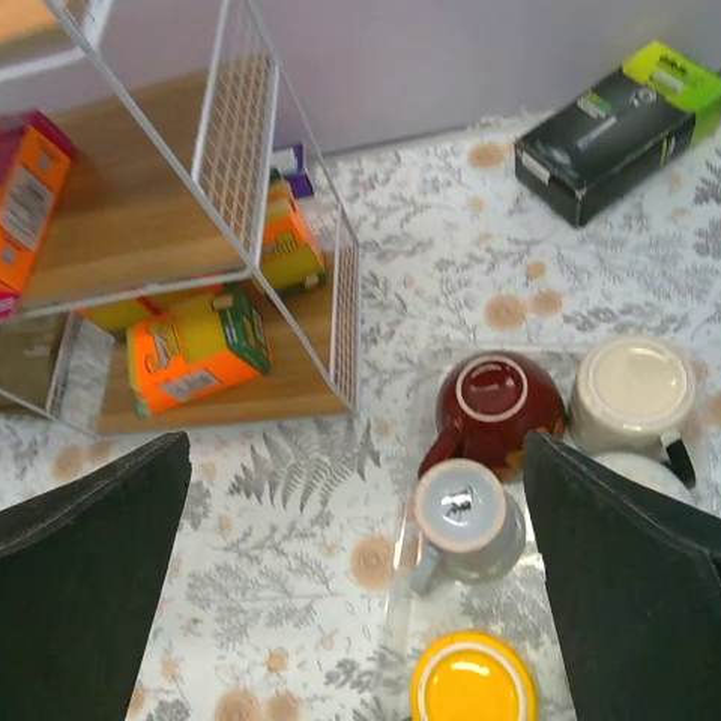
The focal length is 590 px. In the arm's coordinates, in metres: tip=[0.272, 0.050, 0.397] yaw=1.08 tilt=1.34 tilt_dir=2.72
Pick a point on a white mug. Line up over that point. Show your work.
White mug: at (634, 389)
Going straight down, the gripper lands at: (489, 589)
Gap right in the picture ≈ 0.124 m
Gap up in the picture ≈ 0.125 m
Picture right, in the arm's axes = (cos(yaw), sin(yaw)) = (cos(1.08), sin(1.08)) = (0.471, 0.882)
Picture up, in the arm's axes = (-sin(yaw), cos(yaw)) = (-0.882, 0.471)
Move = gap right × picture right + gap up × picture up = 0.124 × (0.471, 0.882) + 0.125 × (-0.882, 0.471) = (-0.052, 0.168) m
Target = tip + move = (0.272, 0.050) + (-0.052, 0.168) = (0.220, 0.218) m
Distance to move = √((-0.052)² + 0.168²) = 0.176 m
Lined up already (within 0.02 m)? 0.176 ≥ 0.02, so no
